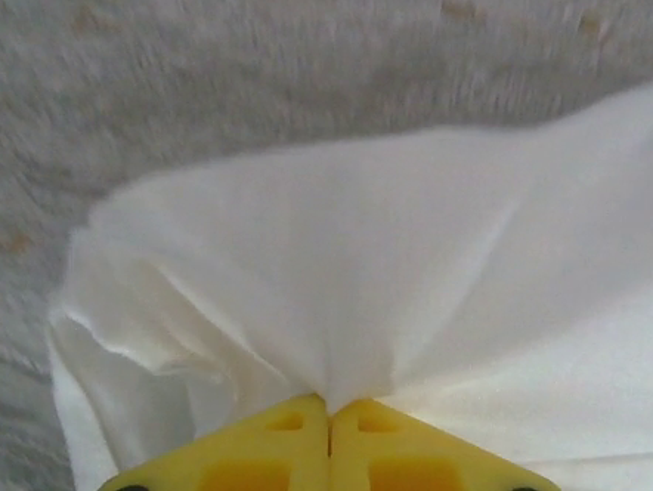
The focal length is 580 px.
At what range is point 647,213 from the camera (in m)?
0.139

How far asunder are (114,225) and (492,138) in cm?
9.8

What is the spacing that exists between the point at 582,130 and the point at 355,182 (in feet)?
0.192

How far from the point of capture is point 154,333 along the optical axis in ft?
0.462

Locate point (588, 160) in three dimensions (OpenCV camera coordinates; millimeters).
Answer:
(64, -21, 141)

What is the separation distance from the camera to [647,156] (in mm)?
141

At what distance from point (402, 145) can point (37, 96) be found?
9.7 cm

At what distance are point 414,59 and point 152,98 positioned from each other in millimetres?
69

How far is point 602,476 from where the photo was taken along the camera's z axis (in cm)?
14.1

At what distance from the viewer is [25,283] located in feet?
0.500

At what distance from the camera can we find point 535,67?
147 mm

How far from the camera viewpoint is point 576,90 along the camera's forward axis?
5.77 inches

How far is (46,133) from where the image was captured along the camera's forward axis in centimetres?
15.1

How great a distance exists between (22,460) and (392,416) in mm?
119

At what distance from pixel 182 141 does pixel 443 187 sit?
2.68 inches

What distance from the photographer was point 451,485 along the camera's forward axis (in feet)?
0.229

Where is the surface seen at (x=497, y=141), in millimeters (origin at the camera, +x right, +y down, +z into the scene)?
(43, -26, 145)

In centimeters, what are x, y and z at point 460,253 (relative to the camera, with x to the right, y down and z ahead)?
(3.1, 0.2, 13.7)
